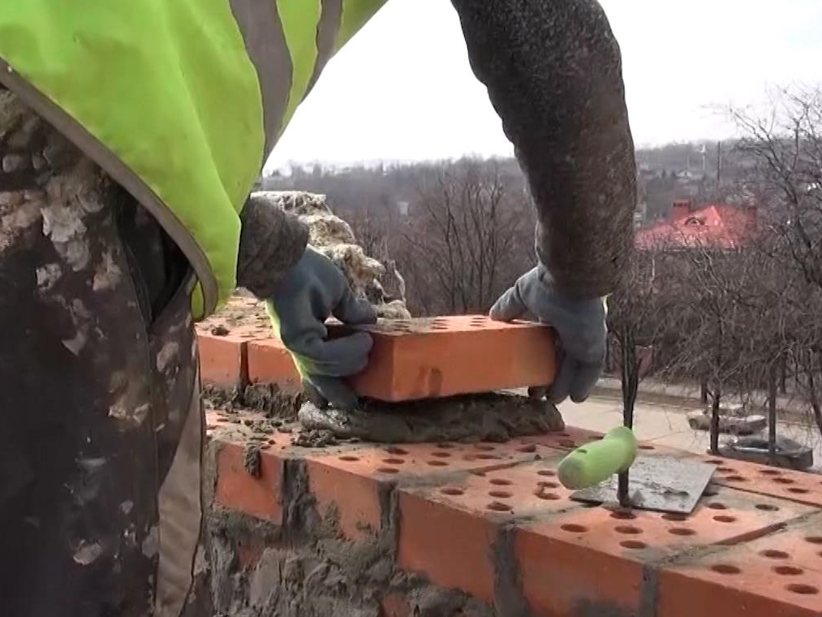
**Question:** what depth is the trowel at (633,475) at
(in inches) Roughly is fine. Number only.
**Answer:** 47

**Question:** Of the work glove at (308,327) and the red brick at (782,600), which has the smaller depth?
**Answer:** red brick

